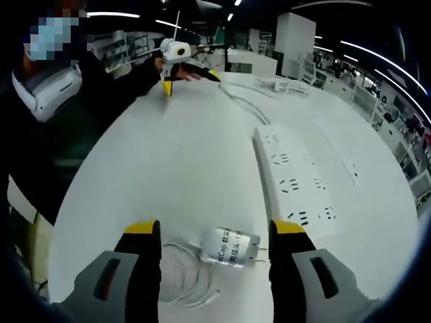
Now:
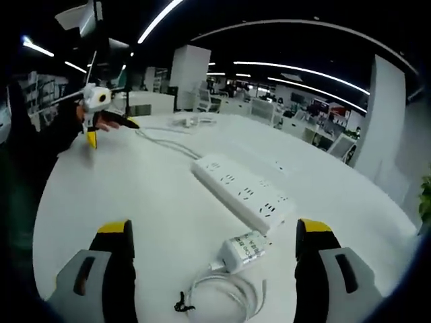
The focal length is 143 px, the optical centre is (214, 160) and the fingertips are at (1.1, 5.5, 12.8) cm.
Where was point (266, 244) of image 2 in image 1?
[248, 258]
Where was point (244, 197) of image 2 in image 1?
[284, 189]
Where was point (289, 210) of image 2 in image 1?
[328, 233]
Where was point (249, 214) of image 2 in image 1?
[276, 213]
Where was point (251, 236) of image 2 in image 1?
[243, 239]
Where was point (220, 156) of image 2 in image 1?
[289, 130]
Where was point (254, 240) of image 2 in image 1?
[241, 246]
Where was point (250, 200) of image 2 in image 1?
[288, 196]
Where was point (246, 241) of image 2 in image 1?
[231, 241]
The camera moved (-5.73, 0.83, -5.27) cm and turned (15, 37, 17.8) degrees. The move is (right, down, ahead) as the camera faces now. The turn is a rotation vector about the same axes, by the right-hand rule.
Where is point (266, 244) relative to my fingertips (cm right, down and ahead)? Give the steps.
Same point in image 1: (248, 258)
Lens distortion: noticeable, but triangulation still works here
Corrected for the turn = (248, 258) rotated by (-15, -37, -17.8) degrees = (193, 320)
Disparity in y = 320 − 244 = 76 px
Pixels from centre = 320 − 160 = 160 px
Depth = (focal length × move down − pixels from centre × move ahead) / disparity = (143 × 0.83 − 160 × (-5.27)) / 76 = (118.69 − (-843.2)) / 76 = 961.89 / 76 = 12.7 cm
Right of the camera ≈ 5.5 cm
Down from the camera ≈ 8.9 cm
From the fingertips = (right, down, depth) − fingertips = (5.5, 8.9, 12.7) − (1.1, 5.5, 12.8) = (4.4, 3.4, -0.1) cm
Would the fingertips close on that exact spot? no
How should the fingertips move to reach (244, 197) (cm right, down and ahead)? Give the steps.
Same point in image 1: (284, 189)
Lens distortion: too large to triangulate
Depth by eye ≈ 21.9 cm
Right of the camera ≈ 4.8 cm
Down from the camera ≈ 5.8 cm
From the fingertips = (right, down, depth) − fingertips = (4.8, 5.8, 21.9) − (1.1, 5.5, 12.8) = (3.7, 0.3, 9.1) cm
Would the fingertips close on that exact spot? no
